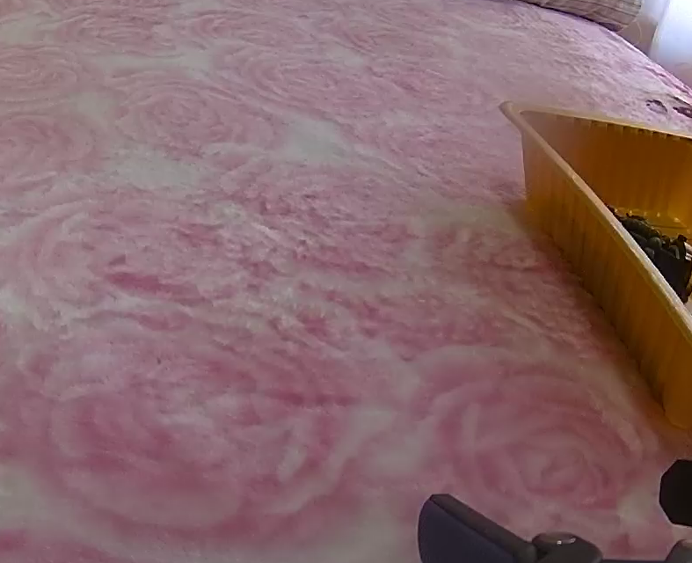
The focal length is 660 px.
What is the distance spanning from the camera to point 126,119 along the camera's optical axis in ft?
1.35

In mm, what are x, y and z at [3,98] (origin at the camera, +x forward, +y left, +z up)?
(404, 235, 135)

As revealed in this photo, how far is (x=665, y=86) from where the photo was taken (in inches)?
31.71

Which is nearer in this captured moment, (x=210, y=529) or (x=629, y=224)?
(x=210, y=529)

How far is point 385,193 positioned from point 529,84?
335 millimetres

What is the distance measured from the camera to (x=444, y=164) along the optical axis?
467 mm

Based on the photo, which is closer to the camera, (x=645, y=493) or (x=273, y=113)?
(x=645, y=493)

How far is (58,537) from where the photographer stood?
0.18 m

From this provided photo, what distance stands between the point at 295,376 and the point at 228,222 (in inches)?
4.65

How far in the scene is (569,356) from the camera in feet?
1.05

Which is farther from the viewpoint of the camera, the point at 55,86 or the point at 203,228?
the point at 55,86

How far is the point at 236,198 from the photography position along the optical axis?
368 millimetres

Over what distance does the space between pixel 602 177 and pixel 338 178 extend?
0.21m

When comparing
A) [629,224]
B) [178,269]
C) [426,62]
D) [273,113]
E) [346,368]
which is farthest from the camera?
[426,62]

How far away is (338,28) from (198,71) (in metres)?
0.21

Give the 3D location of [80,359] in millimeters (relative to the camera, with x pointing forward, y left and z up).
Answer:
(239, 103, -30)

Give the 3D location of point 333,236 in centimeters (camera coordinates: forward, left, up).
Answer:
(36.2, 0.7, 2.5)

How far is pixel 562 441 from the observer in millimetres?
269

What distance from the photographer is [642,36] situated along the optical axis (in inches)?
62.41

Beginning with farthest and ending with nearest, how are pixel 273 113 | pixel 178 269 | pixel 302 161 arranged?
1. pixel 273 113
2. pixel 302 161
3. pixel 178 269

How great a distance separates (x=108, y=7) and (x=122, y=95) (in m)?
0.20

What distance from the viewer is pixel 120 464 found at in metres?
0.21

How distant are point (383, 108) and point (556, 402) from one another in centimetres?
30.8
